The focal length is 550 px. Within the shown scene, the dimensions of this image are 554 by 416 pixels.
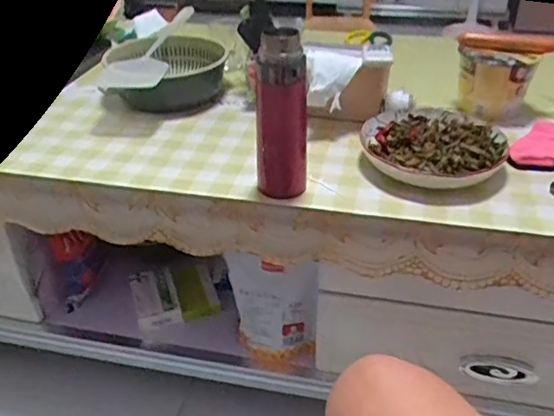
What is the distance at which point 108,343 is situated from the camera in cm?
106.4

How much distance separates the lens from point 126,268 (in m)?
1.168

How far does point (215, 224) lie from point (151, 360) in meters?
0.413

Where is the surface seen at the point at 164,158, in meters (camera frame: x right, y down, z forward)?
(-0.177, -0.079, 0.873)

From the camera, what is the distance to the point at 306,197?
0.780 m

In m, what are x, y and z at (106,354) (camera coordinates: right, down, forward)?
(-0.332, 0.286, 1.075)

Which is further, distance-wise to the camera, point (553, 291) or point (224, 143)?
point (224, 143)

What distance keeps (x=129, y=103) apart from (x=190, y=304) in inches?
16.00

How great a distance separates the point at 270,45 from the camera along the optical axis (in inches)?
26.45

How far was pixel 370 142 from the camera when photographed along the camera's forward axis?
2.855ft

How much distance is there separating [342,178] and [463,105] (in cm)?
34.8

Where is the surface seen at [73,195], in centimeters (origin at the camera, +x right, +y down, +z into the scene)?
(-30.6, -1.9, 82.8)

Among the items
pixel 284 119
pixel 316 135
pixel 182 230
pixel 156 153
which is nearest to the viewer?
pixel 284 119

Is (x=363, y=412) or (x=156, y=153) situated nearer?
(x=363, y=412)

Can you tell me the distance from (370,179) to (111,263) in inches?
24.03

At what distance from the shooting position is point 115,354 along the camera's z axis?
107.5 centimetres

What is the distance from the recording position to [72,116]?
1.033 metres

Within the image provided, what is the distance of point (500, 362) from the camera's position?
85.8 centimetres

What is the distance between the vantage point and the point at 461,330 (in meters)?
0.863

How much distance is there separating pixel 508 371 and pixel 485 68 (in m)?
0.510

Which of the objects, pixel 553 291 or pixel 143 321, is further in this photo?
pixel 143 321

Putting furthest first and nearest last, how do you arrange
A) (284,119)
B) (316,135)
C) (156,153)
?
(316,135) > (156,153) > (284,119)

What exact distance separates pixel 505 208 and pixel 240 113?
489 millimetres
